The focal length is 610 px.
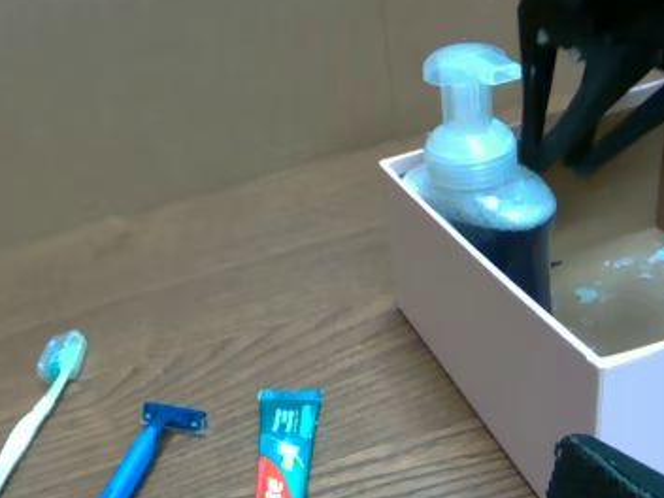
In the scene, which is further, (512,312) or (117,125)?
(117,125)

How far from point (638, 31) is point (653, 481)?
21.9 centimetres

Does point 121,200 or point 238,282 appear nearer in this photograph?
point 238,282

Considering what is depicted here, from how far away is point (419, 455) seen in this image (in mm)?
306

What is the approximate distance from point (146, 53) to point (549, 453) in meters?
0.450

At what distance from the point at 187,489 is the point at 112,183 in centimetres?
35.7

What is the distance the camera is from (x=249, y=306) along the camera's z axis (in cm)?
43.2

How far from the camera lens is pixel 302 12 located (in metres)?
0.553

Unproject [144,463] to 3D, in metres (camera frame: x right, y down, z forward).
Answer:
(-0.097, 0.111, 0.308)

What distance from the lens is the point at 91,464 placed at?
1.070ft

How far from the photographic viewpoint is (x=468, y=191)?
0.293 metres

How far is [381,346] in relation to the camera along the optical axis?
37.7cm

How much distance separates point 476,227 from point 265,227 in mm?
262

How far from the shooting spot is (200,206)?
0.586 meters

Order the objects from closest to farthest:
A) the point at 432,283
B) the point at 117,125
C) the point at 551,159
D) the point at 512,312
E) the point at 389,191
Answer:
the point at 512,312
the point at 551,159
the point at 432,283
the point at 389,191
the point at 117,125

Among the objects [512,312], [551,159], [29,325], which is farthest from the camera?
[29,325]

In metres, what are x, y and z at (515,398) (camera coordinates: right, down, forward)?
(0.077, 0.064, 0.272)

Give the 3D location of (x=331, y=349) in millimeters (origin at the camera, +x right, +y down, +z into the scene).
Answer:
(-2, 62, 380)

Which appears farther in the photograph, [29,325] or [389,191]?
[29,325]

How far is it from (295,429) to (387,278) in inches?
5.99

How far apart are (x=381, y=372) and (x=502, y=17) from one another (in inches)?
16.31

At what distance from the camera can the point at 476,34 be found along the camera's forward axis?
61.4 centimetres

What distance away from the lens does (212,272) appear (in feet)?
1.573
